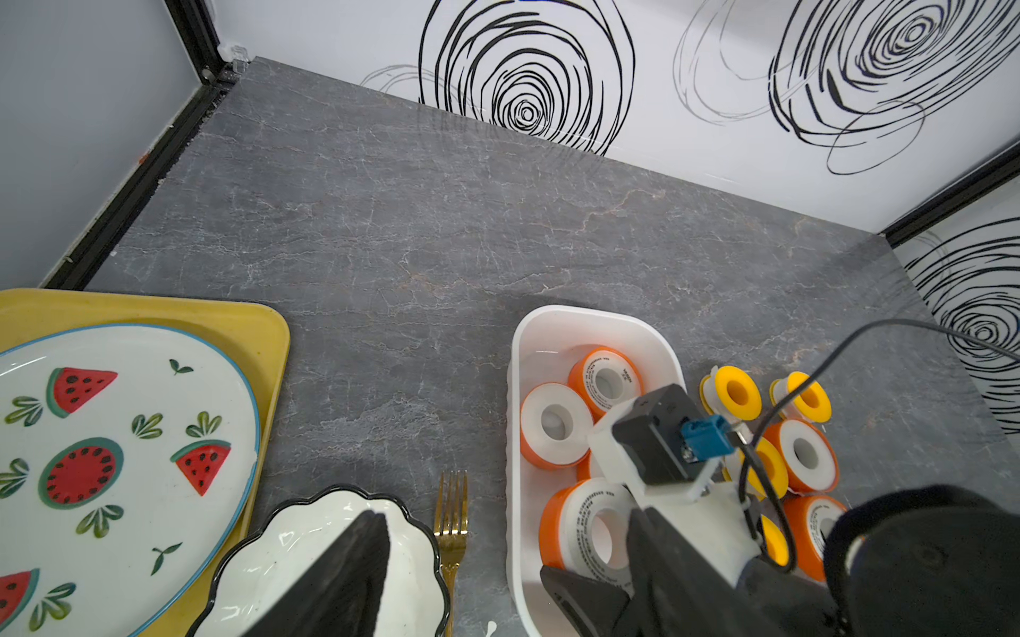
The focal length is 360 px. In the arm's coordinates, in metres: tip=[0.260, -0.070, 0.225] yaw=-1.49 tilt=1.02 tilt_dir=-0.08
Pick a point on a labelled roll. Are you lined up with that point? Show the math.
Labelled roll: pixel (558, 423)
Spot straight below the gripper: (438, 537)
Offset right in the image ≈ 0.105 m
Offset up in the image ≈ 0.088 m
Image right, in the arm's axes = (cos(yaw), sin(yaw)) = (cos(-1.49), sin(-1.49)) = (0.081, -0.997)
Image up, in the arm's axes = (-sin(yaw), cos(yaw)) = (0.997, 0.081)
Move = offset right * image right + offset up * image up = 0.105 * (0.081, -0.997) + 0.088 * (0.997, 0.081) = (0.096, -0.098) m
Goal = tip + move = (0.260, -0.070) + (0.096, -0.098) = (0.356, -0.168) m
Length of the move = sqrt(0.096^2 + (-0.098)^2) = 0.137 m
Lined up (within 0.02 m)? 0.137 >= 0.02, so no
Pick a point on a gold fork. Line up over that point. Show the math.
Gold fork: pixel (451, 509)
Spot straight below the gripper: (438, 537)
Offset right in the image ≈ 0.014 m
Offset up in the image ≈ 0.019 m
Image right, in the arm's axes = (cos(yaw), sin(yaw)) = (cos(-1.49), sin(-1.49)) = (0.081, -0.997)
Image up, in the arm's axes = (-sin(yaw), cos(yaw)) = (0.997, 0.081)
Move = offset right * image right + offset up * image up = 0.014 * (0.081, -0.997) + 0.019 * (0.997, 0.081) = (0.020, -0.012) m
Goal = tip + move = (0.260, -0.070) + (0.020, -0.012) = (0.280, -0.082) m
Length of the move = sqrt(0.020^2 + (-0.012)^2) = 0.023 m
Lined up before the move (within 0.02 m)? 0.023 >= 0.02, so no
